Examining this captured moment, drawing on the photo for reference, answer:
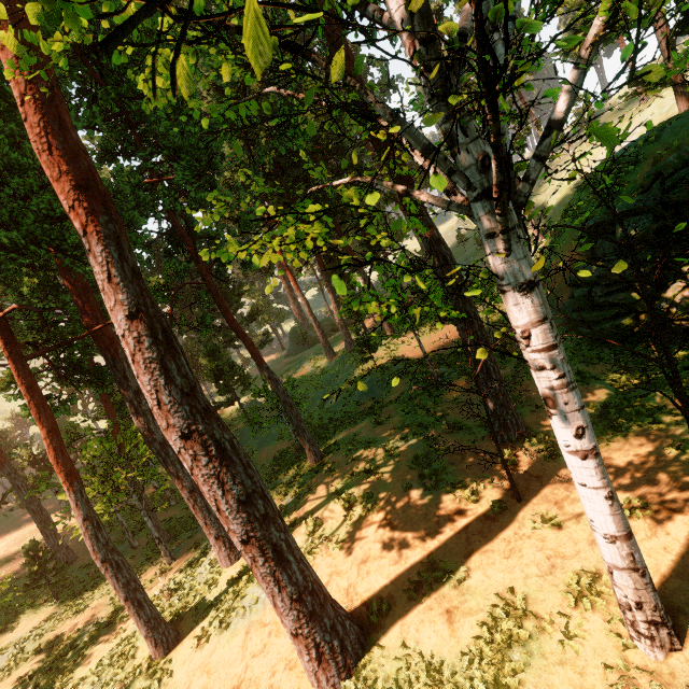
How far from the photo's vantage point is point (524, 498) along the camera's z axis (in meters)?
10.2

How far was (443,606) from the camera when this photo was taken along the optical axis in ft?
26.5

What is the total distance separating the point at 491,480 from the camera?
1129 cm

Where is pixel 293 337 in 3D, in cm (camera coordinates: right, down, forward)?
(-836, -114, 5631)

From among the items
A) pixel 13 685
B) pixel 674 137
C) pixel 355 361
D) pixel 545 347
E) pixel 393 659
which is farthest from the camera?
pixel 355 361

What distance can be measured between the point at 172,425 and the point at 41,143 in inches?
222

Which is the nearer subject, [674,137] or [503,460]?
[503,460]

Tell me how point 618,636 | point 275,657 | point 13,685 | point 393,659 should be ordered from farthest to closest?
point 13,685, point 275,657, point 393,659, point 618,636

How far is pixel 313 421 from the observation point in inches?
1066

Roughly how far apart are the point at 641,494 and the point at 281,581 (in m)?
8.86

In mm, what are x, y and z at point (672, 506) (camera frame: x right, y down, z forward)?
(7434, 3674, 7812)

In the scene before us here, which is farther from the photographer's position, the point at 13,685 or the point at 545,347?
the point at 13,685

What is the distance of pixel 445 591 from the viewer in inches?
330

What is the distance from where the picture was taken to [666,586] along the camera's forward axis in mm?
6449

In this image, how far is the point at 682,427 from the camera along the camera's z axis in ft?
32.9

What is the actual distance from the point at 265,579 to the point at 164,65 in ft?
31.5

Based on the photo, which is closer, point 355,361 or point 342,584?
point 342,584

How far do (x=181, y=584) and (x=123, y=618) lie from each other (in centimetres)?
290

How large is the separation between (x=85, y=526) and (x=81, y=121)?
11634 millimetres

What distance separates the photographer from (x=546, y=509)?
945cm

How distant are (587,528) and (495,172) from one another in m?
8.96

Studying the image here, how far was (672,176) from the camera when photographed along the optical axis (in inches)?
535

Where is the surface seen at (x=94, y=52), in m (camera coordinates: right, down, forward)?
(-7.46, -8.71, 10.27)
